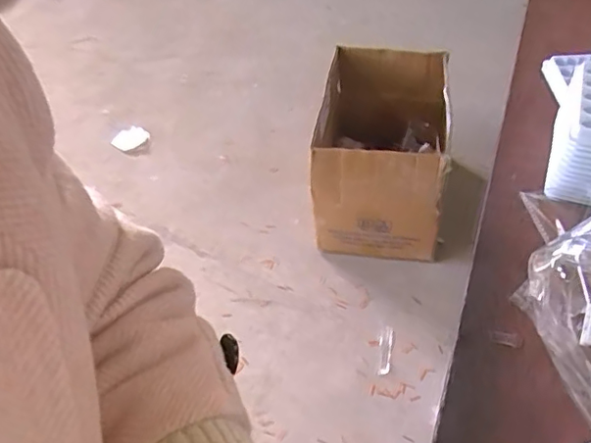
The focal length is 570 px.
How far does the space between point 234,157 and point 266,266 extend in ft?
1.212

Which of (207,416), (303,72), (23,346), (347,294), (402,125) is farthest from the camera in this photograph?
(303,72)

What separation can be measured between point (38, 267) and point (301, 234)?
110.9 cm

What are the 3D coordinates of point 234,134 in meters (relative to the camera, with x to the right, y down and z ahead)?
(-0.162, -0.240, 1.602)

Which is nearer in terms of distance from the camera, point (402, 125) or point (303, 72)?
point (402, 125)

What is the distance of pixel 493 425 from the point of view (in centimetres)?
32.3

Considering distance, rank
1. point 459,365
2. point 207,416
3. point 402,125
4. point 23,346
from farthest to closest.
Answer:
point 402,125, point 459,365, point 207,416, point 23,346

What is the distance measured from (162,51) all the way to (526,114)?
1.698 meters

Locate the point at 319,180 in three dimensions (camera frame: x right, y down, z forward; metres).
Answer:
(0.052, -0.084, 1.178)

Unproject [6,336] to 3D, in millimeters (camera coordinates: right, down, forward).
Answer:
(-105, 42, 224)

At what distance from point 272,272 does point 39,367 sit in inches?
42.01

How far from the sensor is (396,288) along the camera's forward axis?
123.4 centimetres

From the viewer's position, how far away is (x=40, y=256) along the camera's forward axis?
23.6 centimetres

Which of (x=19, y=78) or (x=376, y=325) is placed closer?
(x=19, y=78)

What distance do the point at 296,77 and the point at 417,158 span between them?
2.860 ft

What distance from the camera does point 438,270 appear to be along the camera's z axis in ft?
3.993

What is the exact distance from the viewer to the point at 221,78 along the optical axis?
1851 mm

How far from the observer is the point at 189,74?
5.997ft

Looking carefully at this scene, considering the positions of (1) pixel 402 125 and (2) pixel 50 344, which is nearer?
(2) pixel 50 344

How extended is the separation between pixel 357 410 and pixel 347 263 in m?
0.347

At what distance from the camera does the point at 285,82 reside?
1850 millimetres

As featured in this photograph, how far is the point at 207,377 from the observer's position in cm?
32.2

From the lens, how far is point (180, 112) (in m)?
1.716
